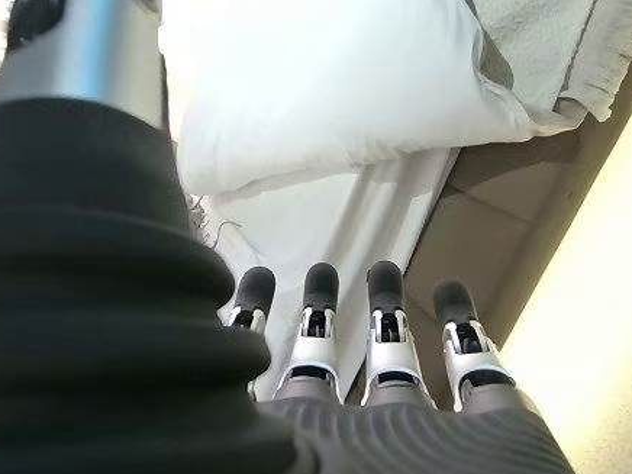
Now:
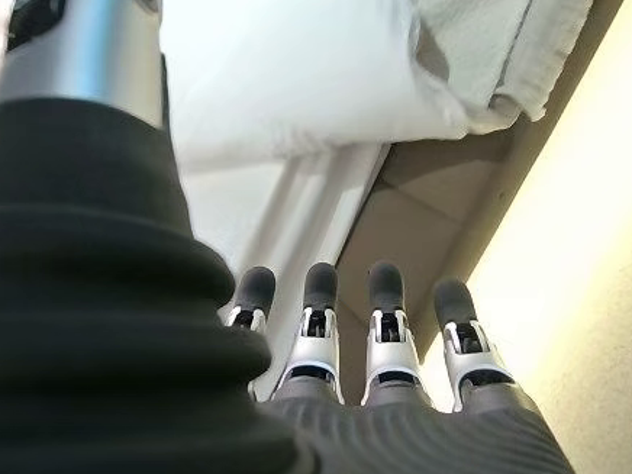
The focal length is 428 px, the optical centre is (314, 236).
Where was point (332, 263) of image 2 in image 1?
[403, 264]
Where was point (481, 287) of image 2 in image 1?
[554, 288]
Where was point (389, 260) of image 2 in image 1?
[458, 260]
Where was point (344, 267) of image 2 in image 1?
[412, 271]
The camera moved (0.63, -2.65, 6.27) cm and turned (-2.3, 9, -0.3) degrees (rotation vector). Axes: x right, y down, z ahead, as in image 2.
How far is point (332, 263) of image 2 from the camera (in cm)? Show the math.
Match in image 1: (403, 264)
Lens distortion: small
With the camera's turn undone = (403, 264) rotated by (2.3, -9, 0.3) degrees = (334, 247)
Parallax in y = 247 − 263 = -16 px
Pixels from centre = 247 − 236 = 11 px
Depth = (focal length × move down − pixels from centre × move ahead) ÷ parallax = (428 × (-2.65) − 11 × 6.27) ÷ (-16) = (-1134.2 − 68.97) ÷ (-16) = -1203.17 ÷ (-16) = 75.2 cm
